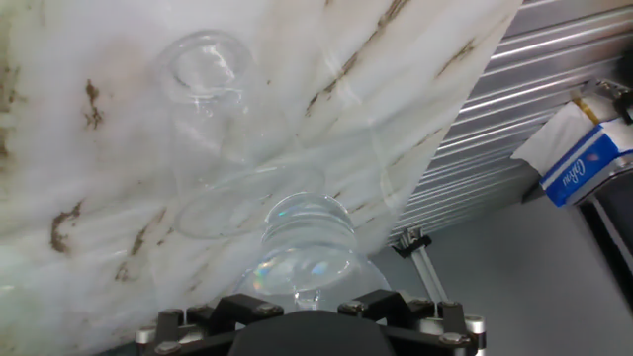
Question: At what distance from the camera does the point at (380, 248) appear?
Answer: Around 76.9 centimeters.

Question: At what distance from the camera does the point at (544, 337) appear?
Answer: Around 86.3 centimeters.

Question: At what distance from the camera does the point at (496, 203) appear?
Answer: Around 78.7 centimeters.

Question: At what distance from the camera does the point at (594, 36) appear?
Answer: Around 41.6 centimeters.

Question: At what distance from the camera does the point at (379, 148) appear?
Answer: Around 44.7 centimeters.

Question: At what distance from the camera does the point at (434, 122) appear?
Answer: Around 44.4 centimeters.

